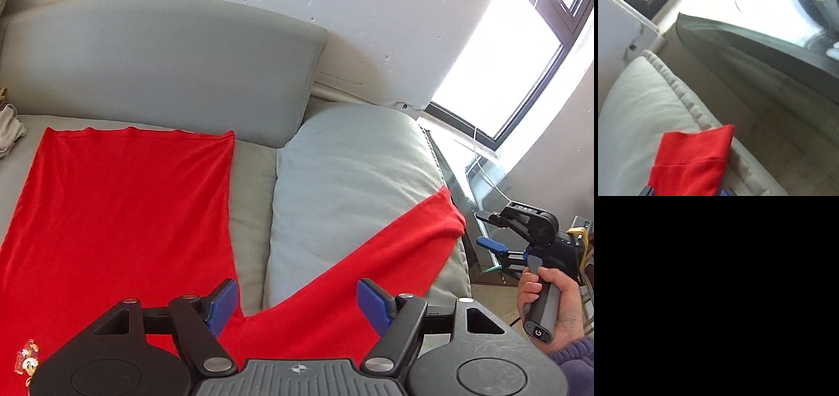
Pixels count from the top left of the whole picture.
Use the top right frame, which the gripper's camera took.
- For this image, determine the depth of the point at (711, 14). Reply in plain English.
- The depth of the point at (711, 14) is 50.8 cm.
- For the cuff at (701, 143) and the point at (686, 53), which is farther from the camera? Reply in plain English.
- Between the cuff at (701, 143) and the point at (686, 53), the one lying at greater depth is the point at (686, 53).
